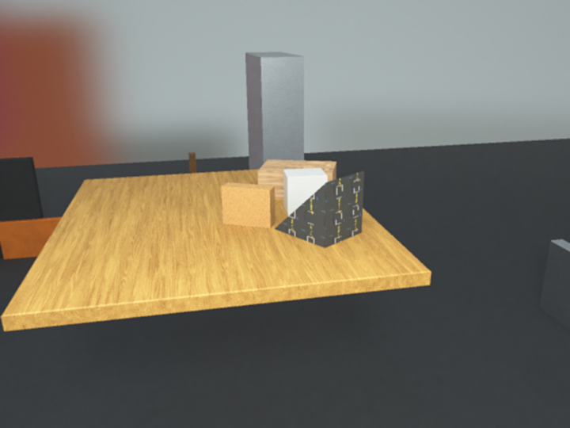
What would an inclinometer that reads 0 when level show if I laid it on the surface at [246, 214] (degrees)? 90
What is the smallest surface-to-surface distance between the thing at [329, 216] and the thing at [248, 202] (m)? 0.008
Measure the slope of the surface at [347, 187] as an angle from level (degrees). 90
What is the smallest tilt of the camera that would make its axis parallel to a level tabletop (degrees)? 20
